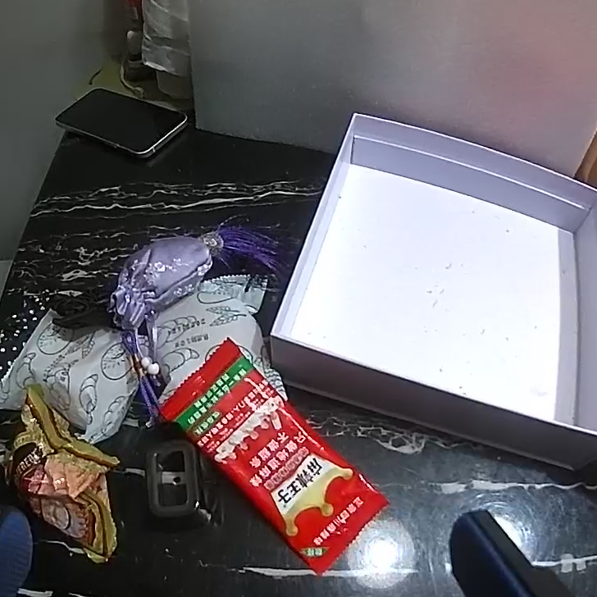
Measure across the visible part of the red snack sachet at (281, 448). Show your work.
True size ≈ 5.9 cm
Edge pixels: (241, 488), (306, 424)
Size in pixels = √((306 - 241)² + (488 - 424)²) = 91 px
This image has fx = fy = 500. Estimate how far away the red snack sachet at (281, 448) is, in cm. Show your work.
Distance from the camera = focal length × true size / size in pixels = 500 × 5.9 / 91 = 32.4 cm
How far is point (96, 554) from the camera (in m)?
0.300
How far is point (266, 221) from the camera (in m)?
0.441
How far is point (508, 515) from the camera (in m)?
0.316
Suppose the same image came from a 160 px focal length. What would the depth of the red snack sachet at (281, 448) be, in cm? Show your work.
Distance from the camera = focal length × true size / size in pixels = 160 × 5.9 / 91 = 10.4 cm
